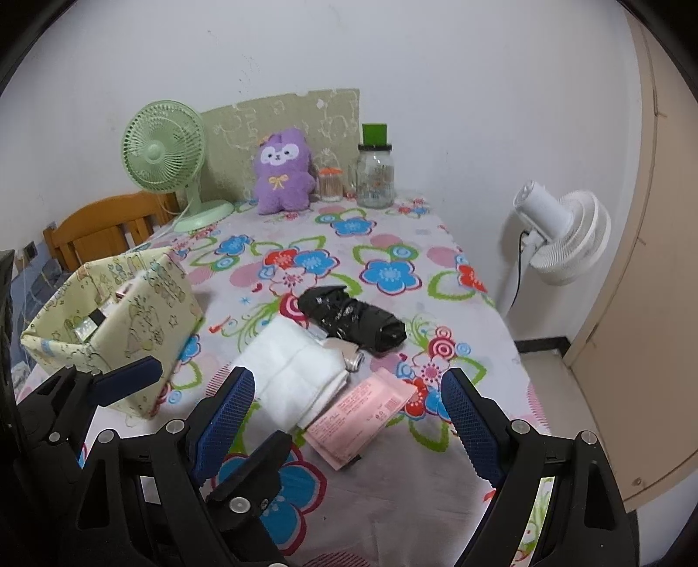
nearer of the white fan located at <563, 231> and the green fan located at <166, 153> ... the green fan
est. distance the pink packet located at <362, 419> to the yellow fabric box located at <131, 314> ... 20.8 cm
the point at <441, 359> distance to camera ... 23.7 cm
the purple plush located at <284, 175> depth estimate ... 53.3 cm
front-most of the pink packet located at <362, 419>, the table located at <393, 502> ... the table
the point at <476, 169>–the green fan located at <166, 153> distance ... 75.2 cm
